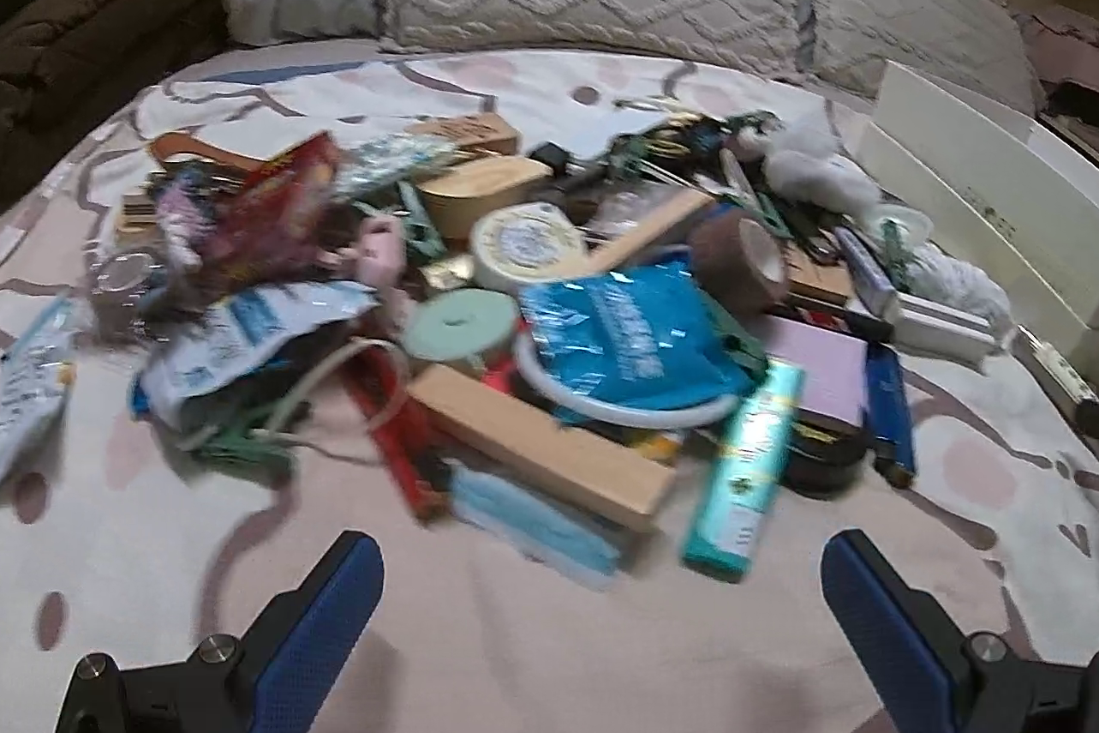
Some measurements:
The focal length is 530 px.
Query: What distance separates the wood block located at (568,464) from the camera (inches)?
Result: 5.9 inches
Query: How wide is the wood block located at (568,464), so I know how far to open the claw (inches)?
Result: 0.8 inches
